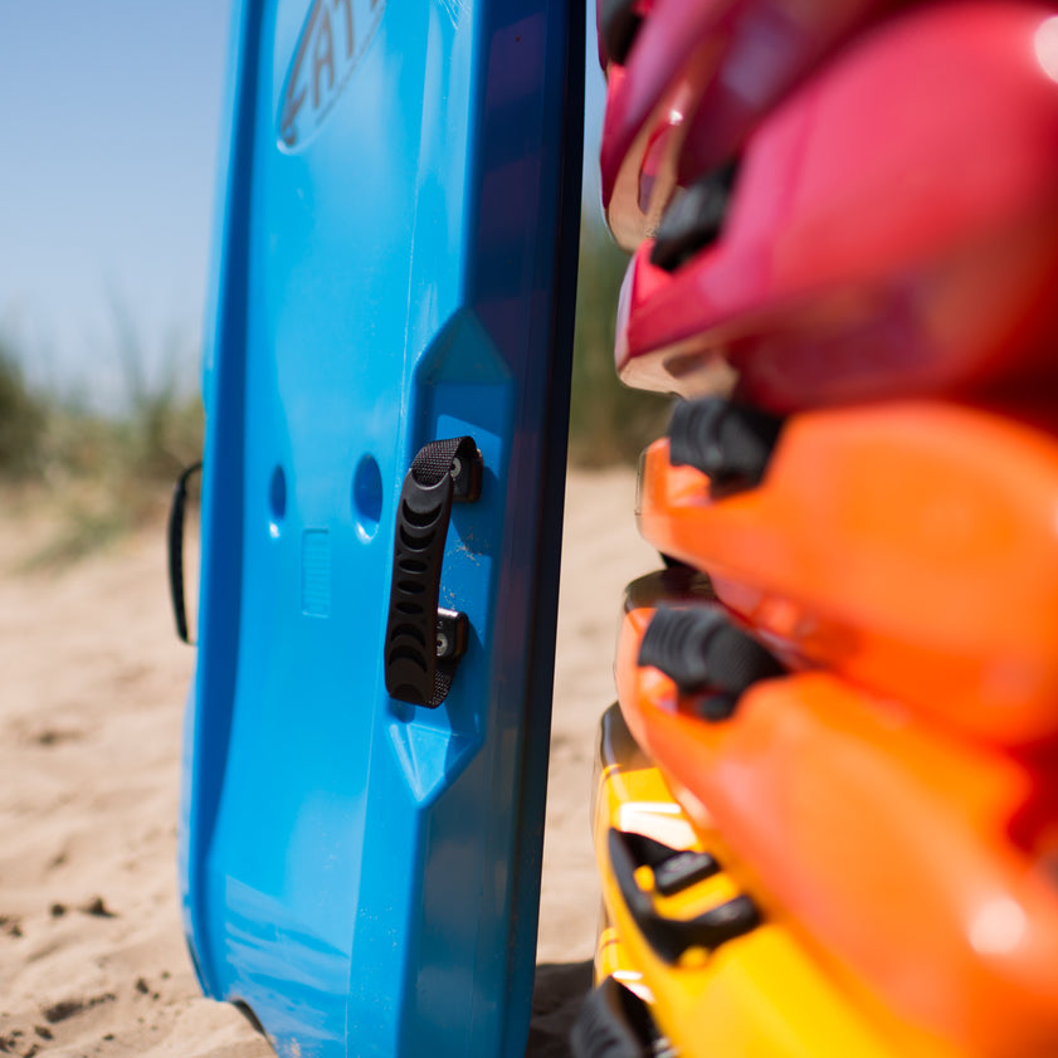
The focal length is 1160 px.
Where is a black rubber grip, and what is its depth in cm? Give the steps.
Pixel: (422, 571)
Endpoints: (412, 702), (442, 439)
Size in the image = sqrt((442 - 412)^2 + (702 - 439)^2) = 265 px
Real size: about 15.0 cm
Distance = focal length * real size / size in the image = 1160 * 15.0 / 265 = 65.7 cm
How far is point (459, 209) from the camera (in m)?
0.661
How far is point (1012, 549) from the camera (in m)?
0.374
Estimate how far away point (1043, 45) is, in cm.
36.1
